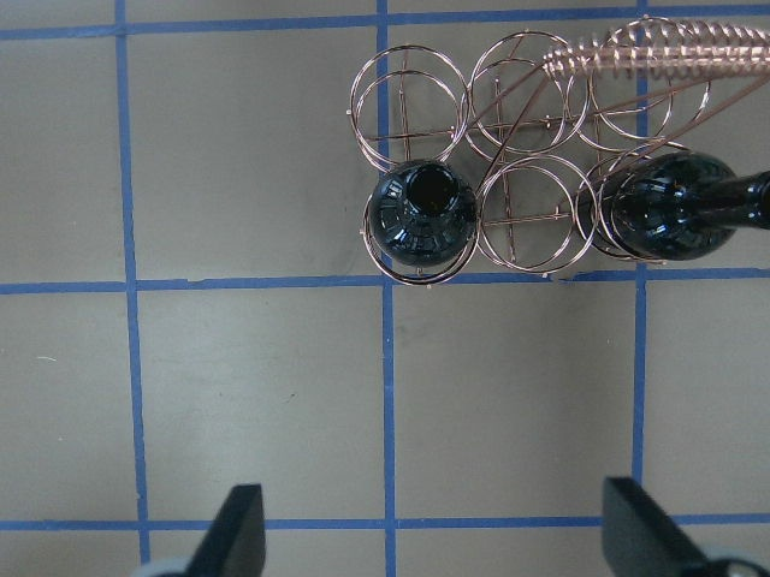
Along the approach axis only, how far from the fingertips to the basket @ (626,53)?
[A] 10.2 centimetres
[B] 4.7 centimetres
[B]
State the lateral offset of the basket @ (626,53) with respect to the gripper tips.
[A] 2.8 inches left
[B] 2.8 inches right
[B]
